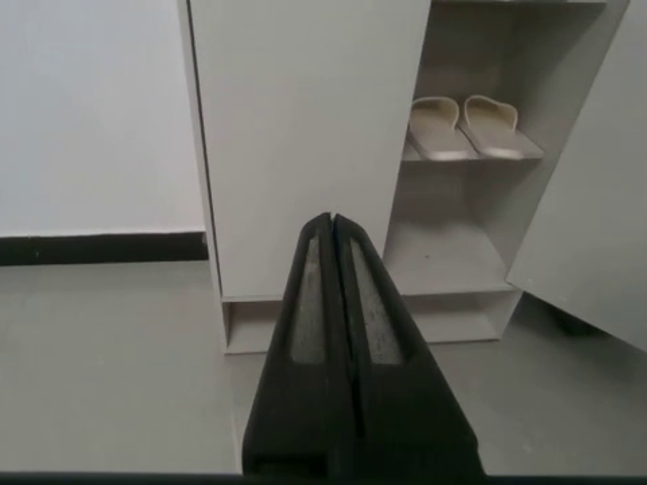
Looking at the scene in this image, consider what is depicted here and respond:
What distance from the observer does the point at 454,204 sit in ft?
3.144

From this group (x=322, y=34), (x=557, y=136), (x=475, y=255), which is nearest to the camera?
(x=322, y=34)

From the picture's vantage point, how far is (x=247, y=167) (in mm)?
559

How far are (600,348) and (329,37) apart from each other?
0.821 meters

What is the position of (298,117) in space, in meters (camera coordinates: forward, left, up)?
(0.531, 0.031, 0.149)

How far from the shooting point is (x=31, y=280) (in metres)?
0.904

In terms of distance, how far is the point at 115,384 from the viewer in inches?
30.08

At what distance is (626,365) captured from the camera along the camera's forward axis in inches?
35.11

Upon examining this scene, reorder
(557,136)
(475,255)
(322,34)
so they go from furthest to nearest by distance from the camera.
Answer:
1. (475,255)
2. (557,136)
3. (322,34)

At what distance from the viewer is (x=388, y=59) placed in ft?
1.671

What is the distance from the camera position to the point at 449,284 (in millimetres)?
801

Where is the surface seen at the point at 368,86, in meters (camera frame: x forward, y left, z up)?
(0.524, -0.052, 0.182)

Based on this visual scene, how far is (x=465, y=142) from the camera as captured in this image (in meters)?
0.701

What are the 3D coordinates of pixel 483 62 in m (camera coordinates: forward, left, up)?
(0.839, -0.293, 0.332)

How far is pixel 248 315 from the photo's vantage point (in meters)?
0.862

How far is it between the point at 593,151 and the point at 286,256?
17.45 inches

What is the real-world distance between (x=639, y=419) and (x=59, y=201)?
1.171 metres

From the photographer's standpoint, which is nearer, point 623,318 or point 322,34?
point 322,34

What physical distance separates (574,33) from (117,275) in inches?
36.04

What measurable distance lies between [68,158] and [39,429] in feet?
1.597

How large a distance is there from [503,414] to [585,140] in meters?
0.481
